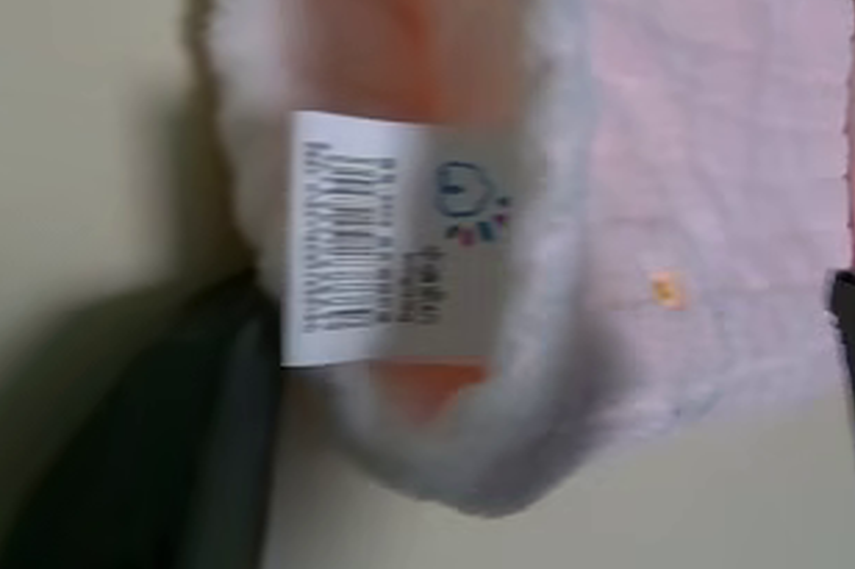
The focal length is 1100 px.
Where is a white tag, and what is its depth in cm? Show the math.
Position in the image: (395, 240)
Endpoints: (388, 361), (407, 123)
Size in the image = sqrt((407 - 388)^2 + (361 - 123)^2) = 239 px
True size: about 2.7 cm
Depth = focal length * true size / size in the image = 1100 * 2.7 / 239 = 12.4 cm
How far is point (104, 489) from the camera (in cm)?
8.4
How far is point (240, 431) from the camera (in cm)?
10.1
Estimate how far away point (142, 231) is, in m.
0.120
